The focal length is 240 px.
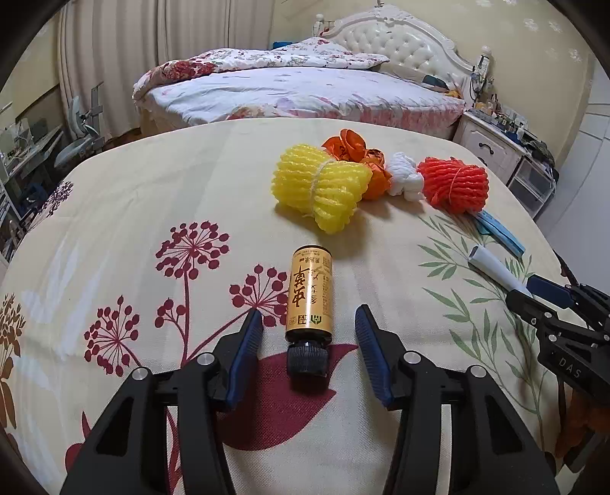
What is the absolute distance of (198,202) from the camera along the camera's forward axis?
7.14 inches

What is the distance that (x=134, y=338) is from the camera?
105 millimetres

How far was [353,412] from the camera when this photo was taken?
96mm

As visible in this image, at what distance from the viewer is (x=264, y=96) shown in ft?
1.385

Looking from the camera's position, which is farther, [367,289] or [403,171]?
[403,171]

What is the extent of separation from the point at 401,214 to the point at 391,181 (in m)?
0.031

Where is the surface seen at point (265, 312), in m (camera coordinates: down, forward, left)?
(0.032, 0.128, 0.024)

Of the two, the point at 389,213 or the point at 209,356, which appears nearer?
the point at 209,356

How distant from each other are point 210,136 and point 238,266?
0.225 meters

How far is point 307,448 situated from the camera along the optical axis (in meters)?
0.083

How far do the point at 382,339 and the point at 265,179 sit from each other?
0.173 metres

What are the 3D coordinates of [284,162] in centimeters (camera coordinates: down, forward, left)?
(-6.8, 15.9, 1.8)

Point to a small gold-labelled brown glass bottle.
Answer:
(309, 301)

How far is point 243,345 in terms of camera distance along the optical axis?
8.9 cm

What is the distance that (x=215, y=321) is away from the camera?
0.121 meters

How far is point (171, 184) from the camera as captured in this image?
19.7 centimetres

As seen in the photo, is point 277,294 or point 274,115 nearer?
point 277,294

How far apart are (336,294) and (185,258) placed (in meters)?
0.104
